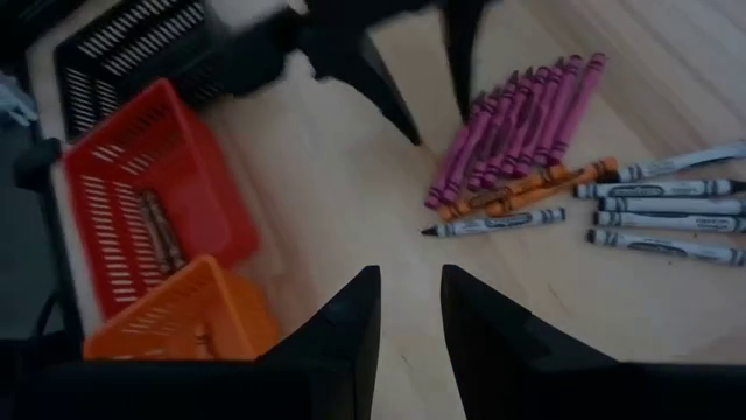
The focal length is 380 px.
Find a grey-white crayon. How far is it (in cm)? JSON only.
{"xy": [537, 217], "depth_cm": 24.0}
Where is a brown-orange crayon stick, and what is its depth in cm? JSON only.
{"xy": [602, 167], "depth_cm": 23.5}
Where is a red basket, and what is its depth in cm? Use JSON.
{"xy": [152, 151], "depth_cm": 32.9}
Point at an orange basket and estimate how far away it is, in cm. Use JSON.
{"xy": [208, 302], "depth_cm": 28.0}
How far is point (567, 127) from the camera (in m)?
0.247
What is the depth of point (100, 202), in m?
0.304
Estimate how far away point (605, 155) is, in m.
0.242
